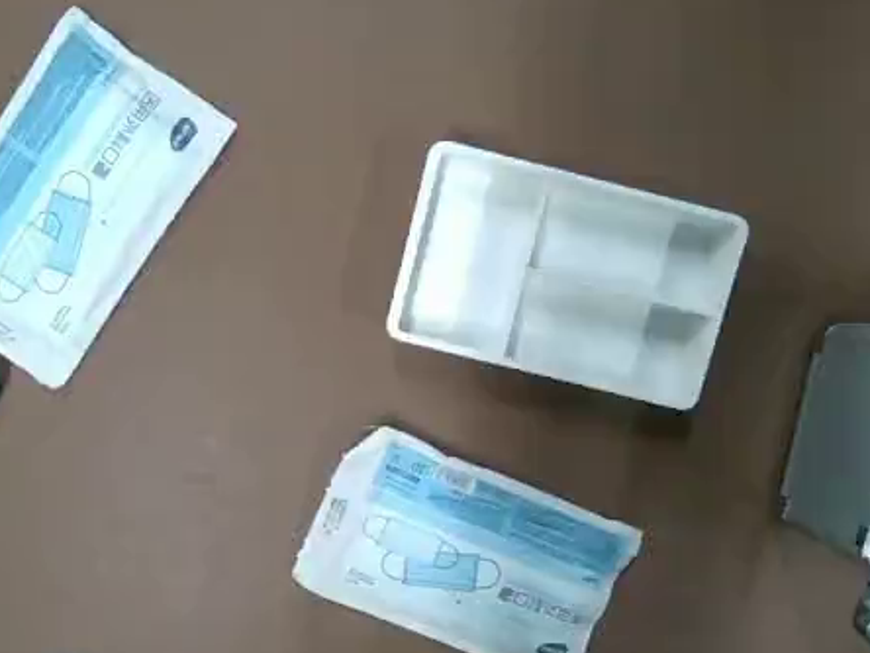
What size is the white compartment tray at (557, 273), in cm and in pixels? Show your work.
True size ≈ 23.7 cm
Opposite edges: (407, 236), (721, 315)
Size in the image = sqrt((721 - 407)^2 + (315 - 236)^2) = 324 px
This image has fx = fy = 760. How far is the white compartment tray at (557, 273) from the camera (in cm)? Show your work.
Distance = focal length * true size / size in the image = 760 * 23.7 / 324 = 55.6 cm
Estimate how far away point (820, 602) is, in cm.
60.8
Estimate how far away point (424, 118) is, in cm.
56.5
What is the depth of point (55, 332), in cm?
58.3
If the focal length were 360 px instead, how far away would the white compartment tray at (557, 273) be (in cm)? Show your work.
Distance = focal length * true size / size in the image = 360 * 23.7 / 324 = 26.3 cm
